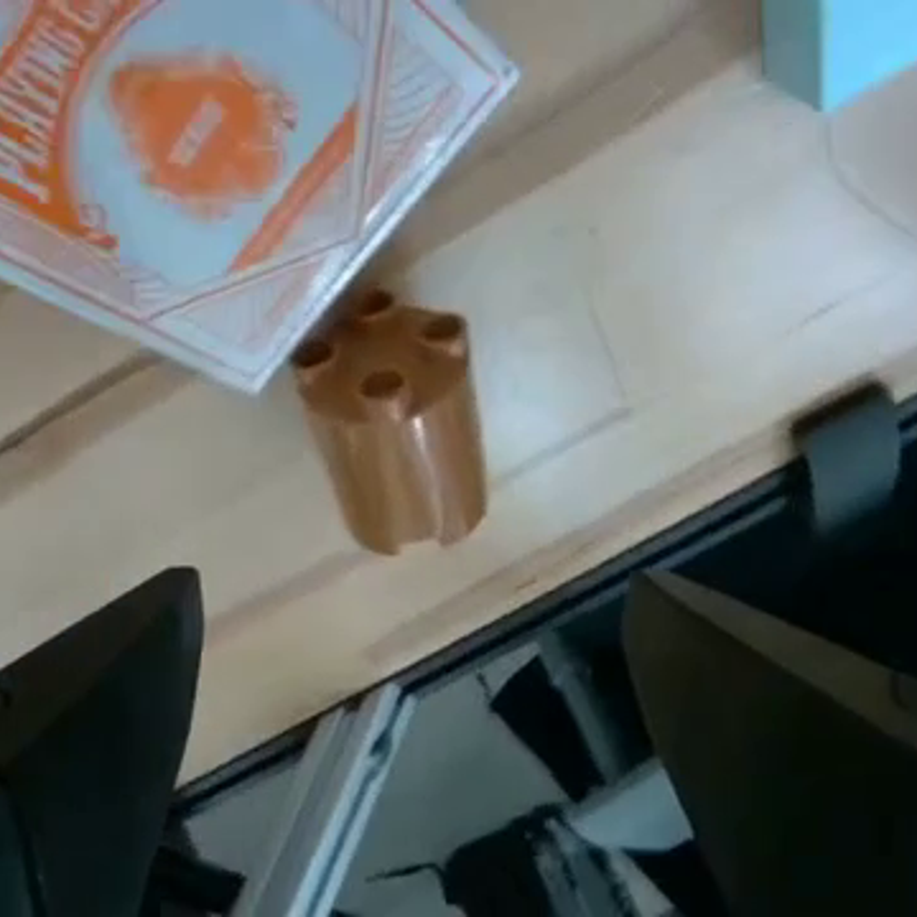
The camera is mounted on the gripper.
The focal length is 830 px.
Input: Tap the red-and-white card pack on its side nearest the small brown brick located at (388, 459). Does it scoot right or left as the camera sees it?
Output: left
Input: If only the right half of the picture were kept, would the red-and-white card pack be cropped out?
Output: yes
